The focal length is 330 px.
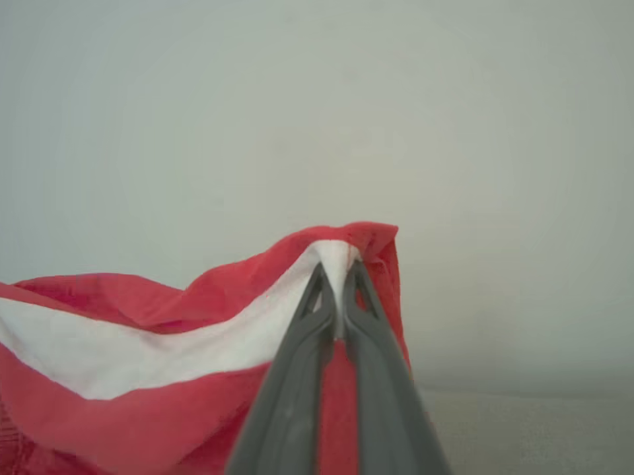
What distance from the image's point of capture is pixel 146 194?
0.593 meters

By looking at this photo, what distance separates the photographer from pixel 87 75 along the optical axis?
52.7 centimetres

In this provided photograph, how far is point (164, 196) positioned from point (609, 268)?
0.673m

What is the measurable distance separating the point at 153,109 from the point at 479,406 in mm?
602

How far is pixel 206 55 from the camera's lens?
448 mm

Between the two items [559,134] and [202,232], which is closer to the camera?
[559,134]

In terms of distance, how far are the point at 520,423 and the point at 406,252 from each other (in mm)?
250

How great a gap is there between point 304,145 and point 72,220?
534mm

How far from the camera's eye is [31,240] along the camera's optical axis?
0.767 metres

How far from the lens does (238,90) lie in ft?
1.494

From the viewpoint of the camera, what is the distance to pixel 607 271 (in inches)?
14.53

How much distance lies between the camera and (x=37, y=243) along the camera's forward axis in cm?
76.4

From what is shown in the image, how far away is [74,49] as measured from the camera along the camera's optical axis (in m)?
0.515

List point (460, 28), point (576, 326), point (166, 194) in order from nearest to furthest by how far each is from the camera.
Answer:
point (460, 28) < point (576, 326) < point (166, 194)

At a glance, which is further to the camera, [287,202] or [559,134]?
[287,202]

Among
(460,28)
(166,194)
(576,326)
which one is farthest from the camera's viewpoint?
(166,194)

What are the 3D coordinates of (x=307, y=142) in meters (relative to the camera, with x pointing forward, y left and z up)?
(0.450, 0.012, 0.129)

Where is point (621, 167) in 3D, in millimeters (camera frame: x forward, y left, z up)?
(325, -339, 80)

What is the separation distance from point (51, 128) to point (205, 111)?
1.039 feet

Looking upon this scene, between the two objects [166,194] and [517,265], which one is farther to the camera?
[166,194]

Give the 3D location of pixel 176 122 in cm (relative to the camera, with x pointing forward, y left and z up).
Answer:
(51.0, 20.6, 16.9)

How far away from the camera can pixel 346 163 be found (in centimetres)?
44.2

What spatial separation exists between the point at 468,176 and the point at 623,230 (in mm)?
197
